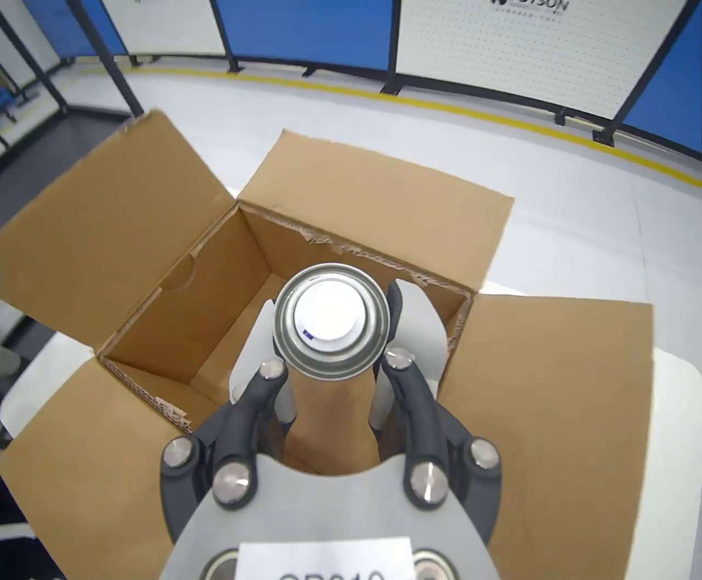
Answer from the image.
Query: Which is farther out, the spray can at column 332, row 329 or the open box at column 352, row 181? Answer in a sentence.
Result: Checking the spray can at column 332, row 329 against the open box at column 352, row 181, the farther from the camera turns out to be the open box.
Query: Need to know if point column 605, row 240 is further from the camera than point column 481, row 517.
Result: Yes.
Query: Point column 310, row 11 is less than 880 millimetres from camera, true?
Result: No.
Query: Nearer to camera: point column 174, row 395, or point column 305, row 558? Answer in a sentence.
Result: Looking at point column 174, row 395 and point column 305, row 558, the camera sits closer to point column 305, row 558.
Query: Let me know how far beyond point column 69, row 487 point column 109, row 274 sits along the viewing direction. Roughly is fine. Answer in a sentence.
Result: How much farther point column 109, row 274 is than point column 69, row 487 from the camera: 65 millimetres.
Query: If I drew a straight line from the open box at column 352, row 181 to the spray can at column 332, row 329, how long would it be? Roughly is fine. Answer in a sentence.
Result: The estimated distance from the spray can at column 332, row 329 to the open box at column 352, row 181 is 262 millimetres.
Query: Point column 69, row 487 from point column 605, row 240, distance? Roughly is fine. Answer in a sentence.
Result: The distance separating point column 69, row 487 and point column 605, row 240 is roughly 1908 millimetres.
